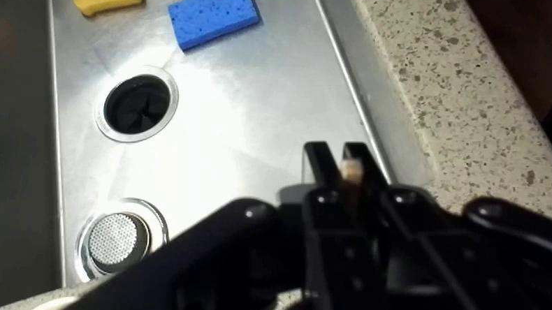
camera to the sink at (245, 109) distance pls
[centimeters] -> 62.7 centimeters
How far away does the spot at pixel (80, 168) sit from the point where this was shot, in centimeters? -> 62.3 centimeters
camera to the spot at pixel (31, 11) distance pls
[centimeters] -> 68.1 centimeters
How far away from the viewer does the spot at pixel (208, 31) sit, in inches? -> 26.1 inches
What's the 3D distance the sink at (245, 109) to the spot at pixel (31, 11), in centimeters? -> 33.6 centimeters
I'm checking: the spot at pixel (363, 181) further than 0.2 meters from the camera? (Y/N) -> N
